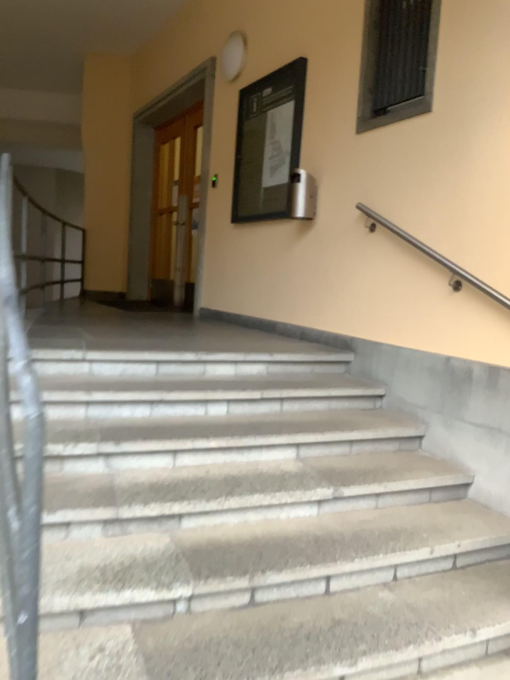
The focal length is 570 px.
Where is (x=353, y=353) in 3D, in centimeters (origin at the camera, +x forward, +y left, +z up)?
(348, -61, -13)

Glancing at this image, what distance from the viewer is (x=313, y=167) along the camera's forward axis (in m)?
3.92

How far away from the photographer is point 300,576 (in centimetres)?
201

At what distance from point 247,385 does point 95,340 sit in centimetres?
95

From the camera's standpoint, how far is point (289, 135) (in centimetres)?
425

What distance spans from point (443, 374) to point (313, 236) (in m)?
1.49

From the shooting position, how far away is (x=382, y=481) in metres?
2.59

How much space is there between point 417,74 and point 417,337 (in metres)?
1.43

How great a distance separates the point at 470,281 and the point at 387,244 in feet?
2.15

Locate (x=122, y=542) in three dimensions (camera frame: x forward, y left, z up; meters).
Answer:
(2.09, 0.48, -0.77)

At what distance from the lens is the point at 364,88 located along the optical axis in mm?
3510

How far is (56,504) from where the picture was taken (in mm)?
2109

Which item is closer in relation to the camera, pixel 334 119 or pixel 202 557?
pixel 202 557

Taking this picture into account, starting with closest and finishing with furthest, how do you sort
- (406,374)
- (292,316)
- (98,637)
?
(98,637) → (406,374) → (292,316)

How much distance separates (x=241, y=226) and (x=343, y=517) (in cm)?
297

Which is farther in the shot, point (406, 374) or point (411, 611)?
point (406, 374)

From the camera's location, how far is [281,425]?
2887 millimetres

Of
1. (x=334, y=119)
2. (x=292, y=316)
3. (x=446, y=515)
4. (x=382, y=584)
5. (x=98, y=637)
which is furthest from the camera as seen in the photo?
(x=292, y=316)

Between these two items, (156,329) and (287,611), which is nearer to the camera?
(287,611)

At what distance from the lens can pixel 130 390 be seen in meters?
2.89

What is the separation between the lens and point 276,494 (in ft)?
7.89

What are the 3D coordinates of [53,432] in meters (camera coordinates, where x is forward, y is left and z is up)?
(2.49, 0.88, -0.44)

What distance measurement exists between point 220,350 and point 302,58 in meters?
2.28
